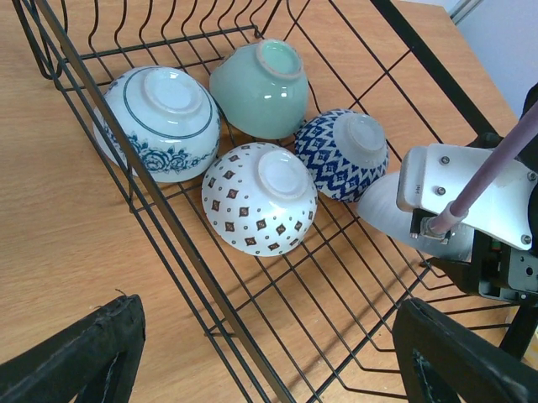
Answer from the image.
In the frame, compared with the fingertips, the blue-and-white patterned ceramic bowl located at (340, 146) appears higher.
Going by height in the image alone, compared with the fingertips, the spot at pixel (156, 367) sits lower.
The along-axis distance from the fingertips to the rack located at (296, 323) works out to 16 cm.
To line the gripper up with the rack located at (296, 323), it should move 3 cm right and 18 cm down.
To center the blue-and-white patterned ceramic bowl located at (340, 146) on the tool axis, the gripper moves 7 cm right and 3 cm down.
